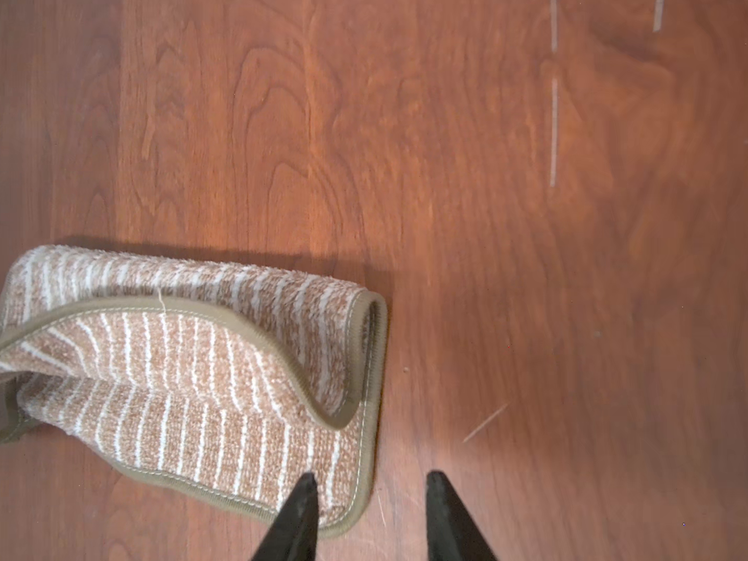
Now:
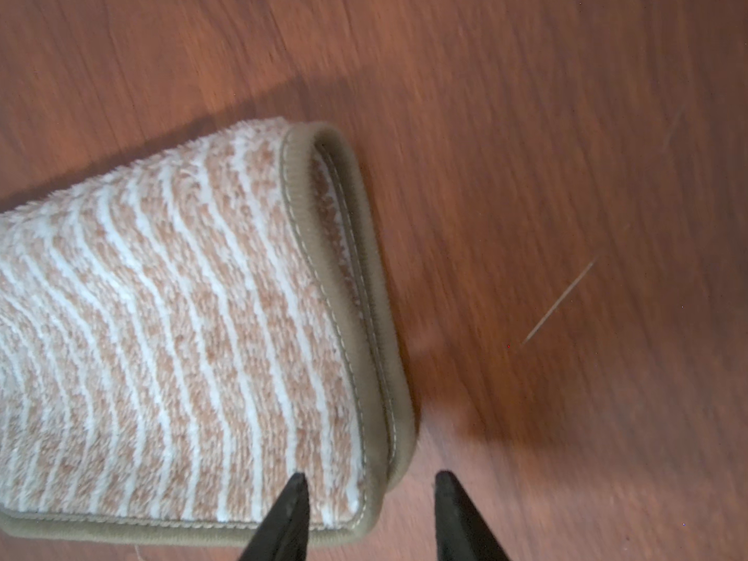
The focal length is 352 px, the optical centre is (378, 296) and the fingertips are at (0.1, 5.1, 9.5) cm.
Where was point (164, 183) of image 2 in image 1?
[278, 287]
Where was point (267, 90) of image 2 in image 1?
[347, 251]
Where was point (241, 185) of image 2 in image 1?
[319, 308]
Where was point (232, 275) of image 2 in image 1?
[292, 348]
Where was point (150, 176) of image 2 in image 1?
[271, 280]
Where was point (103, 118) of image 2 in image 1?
[245, 231]
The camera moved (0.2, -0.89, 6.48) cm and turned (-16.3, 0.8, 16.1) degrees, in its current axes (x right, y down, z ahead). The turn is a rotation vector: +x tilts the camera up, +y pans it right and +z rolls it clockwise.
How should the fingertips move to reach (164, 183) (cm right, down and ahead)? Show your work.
Same point in image 1: (278, 287)
Lens distortion: small
With the camera's turn undone = (278, 287) rotated by (16.3, -0.8, -16.1) degrees = (256, 215)
Shift in x = 256 − 164 = 92 px
Pixels from centre = 256 − 378 = -122 px
Depth = (focal length × move right − pixels from centre × move ahead) / shift = (352 × 0.2 − (-122) × 6.48) / 92 = (70.4 − (-790.56)) / 92 = 860.96 / 92 = 9.4 cm
Right of the camera ≈ -5.7 cm
Down from the camera ≈ -2.8 cm
Offset = (right, down, depth) − fingertips = (-5.7, -2.8, 9.4) − (0.1, 5.1, 9.5) = (-5.8, -7.9, -0.1) cm
Is that point where the fingertips would close? no
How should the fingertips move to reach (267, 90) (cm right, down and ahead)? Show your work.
Same point in image 1: (347, 251)
Lens distortion: small, but non-square pixels can throw off triangulation
Depth by eye ≈ 10.4 cm
Right of the camera ≈ -3.3 cm
Down from the camera ≈ -5.7 cm
Offset = (right, down, depth) − fingertips = (-3.3, -5.7, 10.4) − (0.1, 5.1, 9.5) = (-3.4, -10.8, 0.9) cm
Is that point where the fingertips would close? no
